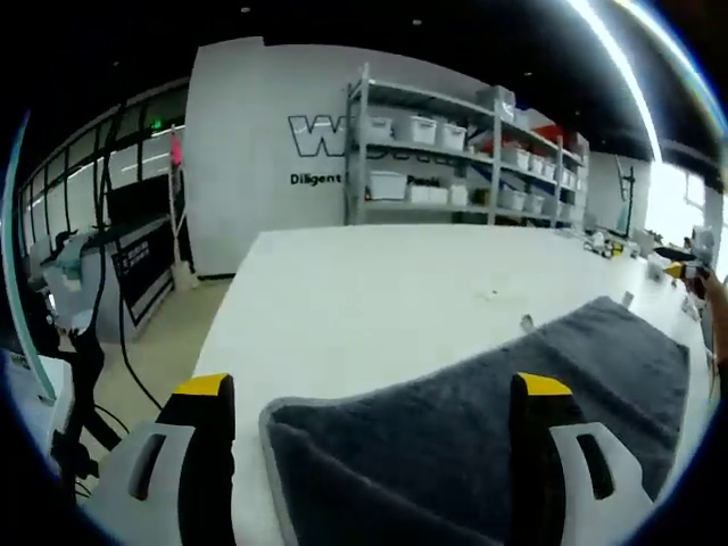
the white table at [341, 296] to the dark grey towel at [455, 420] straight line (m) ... 0.27
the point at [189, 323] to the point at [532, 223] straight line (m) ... 4.71
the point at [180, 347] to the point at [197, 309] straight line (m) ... 0.50
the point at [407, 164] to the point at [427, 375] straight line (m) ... 2.74
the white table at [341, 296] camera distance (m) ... 0.40
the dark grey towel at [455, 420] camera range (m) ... 0.17
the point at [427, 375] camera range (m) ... 0.23
